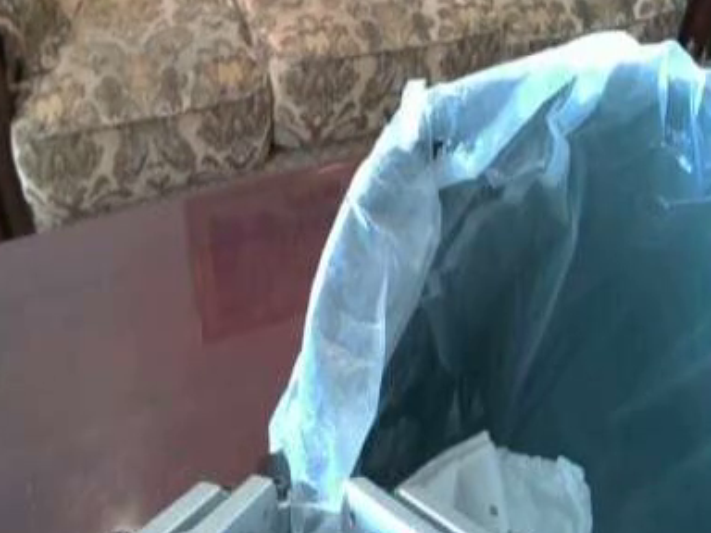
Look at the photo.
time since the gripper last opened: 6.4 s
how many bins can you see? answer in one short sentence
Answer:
there's one bin in view.
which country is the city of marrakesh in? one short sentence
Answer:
marrakesh is in morocco.
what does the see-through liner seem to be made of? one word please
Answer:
plastic
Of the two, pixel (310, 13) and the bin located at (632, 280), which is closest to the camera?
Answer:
The bin located at (632, 280)
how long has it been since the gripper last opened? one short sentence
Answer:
it's been 6.4 s since the gripper last opened.
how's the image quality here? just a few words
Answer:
soft and a bit blurry
